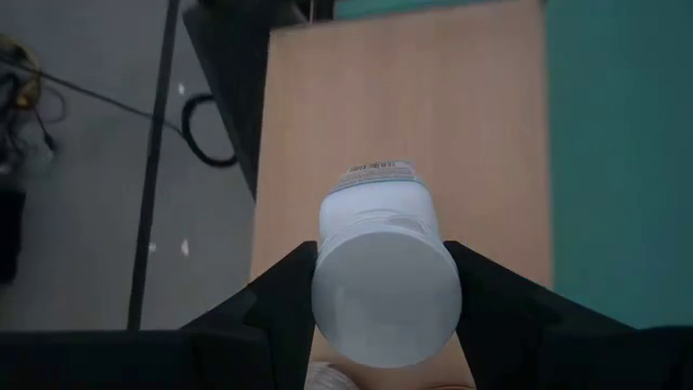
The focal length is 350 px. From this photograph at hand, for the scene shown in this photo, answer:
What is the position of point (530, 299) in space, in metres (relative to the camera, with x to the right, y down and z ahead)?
(0.035, 0.020, 0.068)

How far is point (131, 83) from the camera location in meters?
1.71

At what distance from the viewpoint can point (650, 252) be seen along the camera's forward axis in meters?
0.31

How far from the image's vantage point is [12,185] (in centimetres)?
194.8

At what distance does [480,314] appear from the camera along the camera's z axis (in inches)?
3.13

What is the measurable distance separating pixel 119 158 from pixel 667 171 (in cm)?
202.1

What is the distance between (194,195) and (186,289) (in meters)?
0.41

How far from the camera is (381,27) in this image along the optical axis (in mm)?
255

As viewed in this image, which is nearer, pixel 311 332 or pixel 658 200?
pixel 311 332

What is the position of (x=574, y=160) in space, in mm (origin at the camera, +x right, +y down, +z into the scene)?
(217, -36, 336)

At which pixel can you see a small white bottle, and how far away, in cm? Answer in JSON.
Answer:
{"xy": [386, 270], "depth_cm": 8.3}

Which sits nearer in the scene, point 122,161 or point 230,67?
point 230,67

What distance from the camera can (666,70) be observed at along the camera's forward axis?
0.32 metres

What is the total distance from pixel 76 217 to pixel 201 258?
31.80 inches

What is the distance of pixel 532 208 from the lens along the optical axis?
21.1cm

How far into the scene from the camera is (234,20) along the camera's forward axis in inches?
33.70

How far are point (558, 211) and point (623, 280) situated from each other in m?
0.08

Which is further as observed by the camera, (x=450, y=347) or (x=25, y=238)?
(x=25, y=238)
